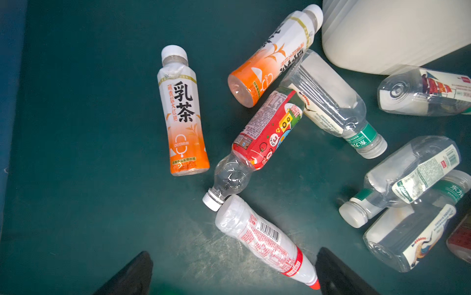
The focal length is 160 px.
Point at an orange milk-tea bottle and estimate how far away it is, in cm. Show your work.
Position in the image: (175, 76)
Endpoints: (172, 45), (190, 174)
Size in pixels = sqrt((190 - 172)^2 + (174 - 45)^2) = 130 px
Physical size: about 18.8 cm
Depth = focal length * physical size / size in pixels = 160 * 18.8 / 130 = 23.1 cm
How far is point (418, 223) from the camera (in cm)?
26.8
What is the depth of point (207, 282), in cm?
28.8
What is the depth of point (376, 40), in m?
0.239
